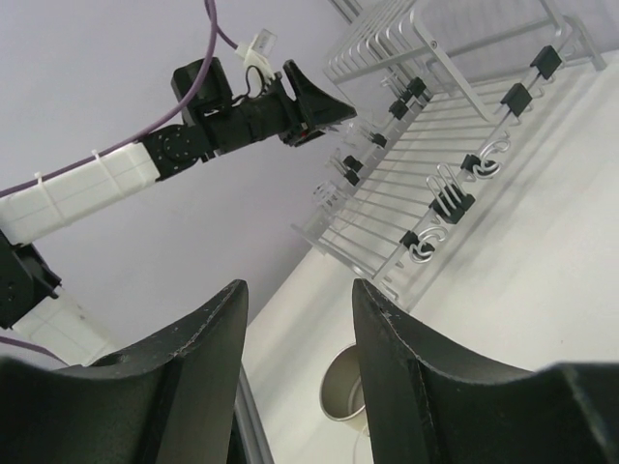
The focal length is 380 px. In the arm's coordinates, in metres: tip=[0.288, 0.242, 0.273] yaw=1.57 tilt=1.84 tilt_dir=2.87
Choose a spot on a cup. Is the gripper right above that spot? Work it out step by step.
Cup: at (342, 403)
Going straight down, the gripper lands: below the image
Gap right in the image ≈ -0.142 m
Gap up in the image ≈ 0.137 m
Image right, in the arm's axes = (cos(yaw), sin(yaw)) = (cos(1.57), sin(1.57)) = (0.001, 1.000)
Image up, in the arm's axes = (-sin(yaw), cos(yaw)) = (-1.000, 0.001)
Move = gap right × image right + gap up × image up = -0.142 × (0.001, 1.000) + 0.137 × (-1.000, 0.001) = (-0.137, -0.142) m
Goal = tip + move = (0.288, 0.242) + (-0.137, -0.142) = (0.151, 0.100) m
Distance to move = √((-0.137)² + (-0.142)²) = 0.197 m
Lined up (within 0.02 m)? 0.197 ≥ 0.02, so no
